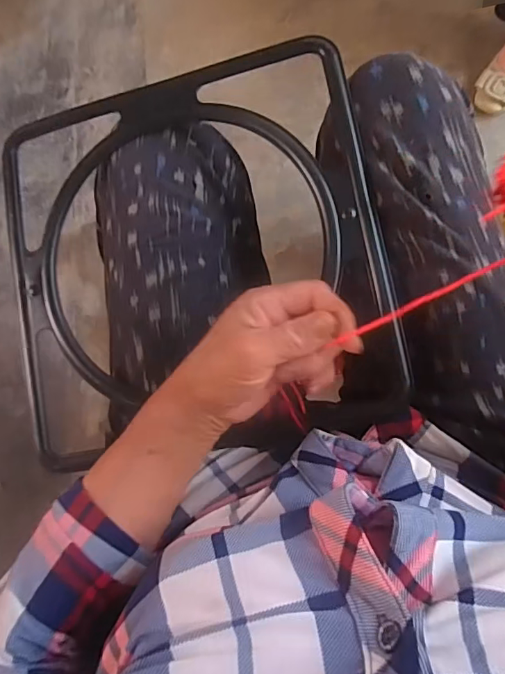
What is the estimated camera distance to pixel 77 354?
1.415ft

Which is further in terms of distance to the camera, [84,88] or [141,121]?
[84,88]

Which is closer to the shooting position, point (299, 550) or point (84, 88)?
point (299, 550)

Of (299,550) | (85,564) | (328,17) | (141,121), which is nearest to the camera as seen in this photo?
(299,550)

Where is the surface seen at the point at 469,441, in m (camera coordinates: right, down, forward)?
(0.159, 0.077, 0.355)

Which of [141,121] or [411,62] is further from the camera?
[141,121]

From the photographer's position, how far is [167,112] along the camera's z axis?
0.422 m

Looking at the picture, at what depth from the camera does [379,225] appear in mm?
377

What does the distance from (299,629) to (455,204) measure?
29.9cm

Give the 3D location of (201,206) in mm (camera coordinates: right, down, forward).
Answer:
(-45, -116, 425)

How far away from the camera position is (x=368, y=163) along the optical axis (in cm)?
38.0

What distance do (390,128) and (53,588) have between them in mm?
405

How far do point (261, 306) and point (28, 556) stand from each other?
22.6 centimetres

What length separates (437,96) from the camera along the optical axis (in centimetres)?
37.1

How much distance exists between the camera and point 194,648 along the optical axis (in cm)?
24.1

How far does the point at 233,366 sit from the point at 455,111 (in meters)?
0.272

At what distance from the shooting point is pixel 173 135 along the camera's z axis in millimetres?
432

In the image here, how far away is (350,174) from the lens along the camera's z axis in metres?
0.384

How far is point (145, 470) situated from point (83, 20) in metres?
1.025

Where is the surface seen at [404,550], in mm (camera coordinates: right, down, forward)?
(81, 114, 260)

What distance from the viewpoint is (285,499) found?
0.319 m

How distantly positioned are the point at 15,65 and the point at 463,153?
3.253 ft

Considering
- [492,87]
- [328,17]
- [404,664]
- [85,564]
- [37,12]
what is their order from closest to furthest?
1. [404,664]
2. [85,564]
3. [492,87]
4. [328,17]
5. [37,12]
